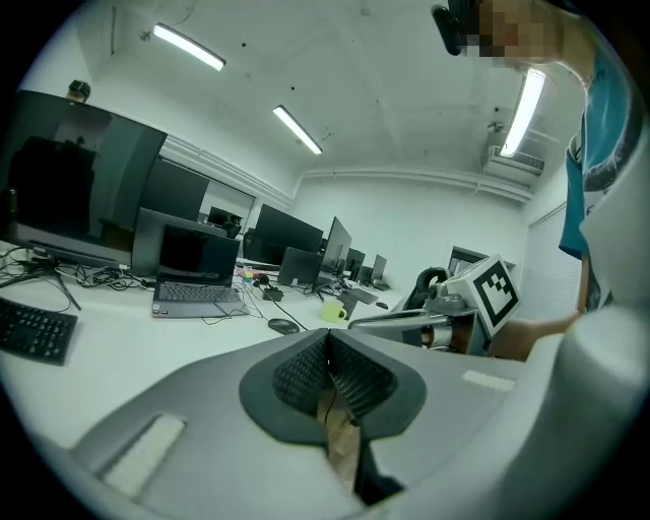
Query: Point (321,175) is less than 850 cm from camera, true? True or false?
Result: True.
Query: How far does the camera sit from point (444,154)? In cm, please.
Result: 204.2 cm or so.
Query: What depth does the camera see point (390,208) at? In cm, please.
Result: 273.2 cm from the camera.
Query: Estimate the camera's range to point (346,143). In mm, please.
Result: The camera is 2680 mm from point (346,143).
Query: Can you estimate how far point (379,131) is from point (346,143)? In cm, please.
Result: Just about 73.5 cm.
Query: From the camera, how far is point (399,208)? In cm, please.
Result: 265.1 cm or so.
